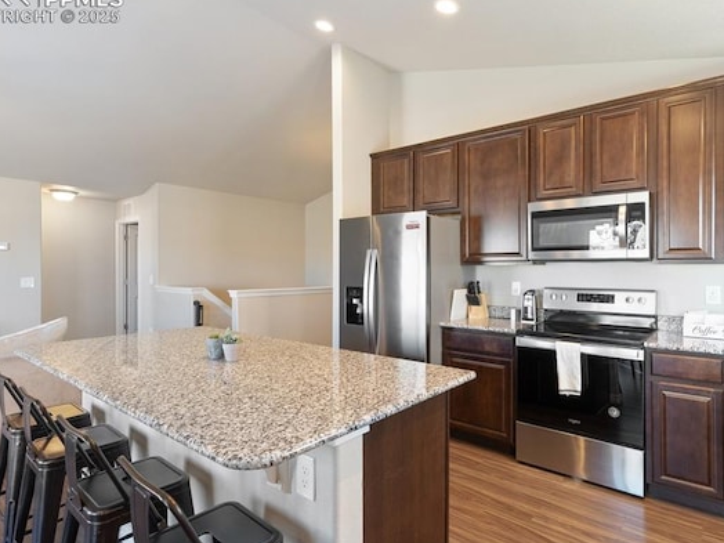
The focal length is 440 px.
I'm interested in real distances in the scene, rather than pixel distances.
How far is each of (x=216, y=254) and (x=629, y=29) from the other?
18.9 ft

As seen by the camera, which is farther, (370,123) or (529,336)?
(370,123)

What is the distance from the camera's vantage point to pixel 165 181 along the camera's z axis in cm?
614

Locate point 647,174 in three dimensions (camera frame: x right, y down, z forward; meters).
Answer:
(1.75, -0.59, 2.58)

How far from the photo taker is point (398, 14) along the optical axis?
2.90m

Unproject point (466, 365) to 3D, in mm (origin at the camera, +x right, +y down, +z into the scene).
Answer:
(768, 685, 3171)

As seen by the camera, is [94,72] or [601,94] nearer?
[601,94]

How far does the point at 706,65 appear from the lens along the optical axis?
107 inches

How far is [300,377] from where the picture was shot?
5.41 feet

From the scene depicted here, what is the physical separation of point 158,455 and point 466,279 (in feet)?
8.25

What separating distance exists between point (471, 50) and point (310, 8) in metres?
1.22

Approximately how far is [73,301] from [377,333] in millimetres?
5726

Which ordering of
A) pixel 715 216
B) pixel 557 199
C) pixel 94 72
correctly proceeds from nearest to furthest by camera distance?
pixel 715 216
pixel 557 199
pixel 94 72

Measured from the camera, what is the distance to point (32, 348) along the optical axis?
7.61 ft

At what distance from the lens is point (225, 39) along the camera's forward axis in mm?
3615

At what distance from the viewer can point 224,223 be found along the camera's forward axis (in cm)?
681

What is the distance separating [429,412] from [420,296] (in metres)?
1.58

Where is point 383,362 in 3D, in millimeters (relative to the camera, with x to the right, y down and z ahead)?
(96, 388, 1875)

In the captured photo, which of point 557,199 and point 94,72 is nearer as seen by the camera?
point 557,199

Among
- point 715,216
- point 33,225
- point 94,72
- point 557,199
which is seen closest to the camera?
point 715,216

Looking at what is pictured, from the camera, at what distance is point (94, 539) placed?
4.60 ft

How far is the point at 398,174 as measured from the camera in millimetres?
3861

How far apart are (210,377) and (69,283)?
654 centimetres
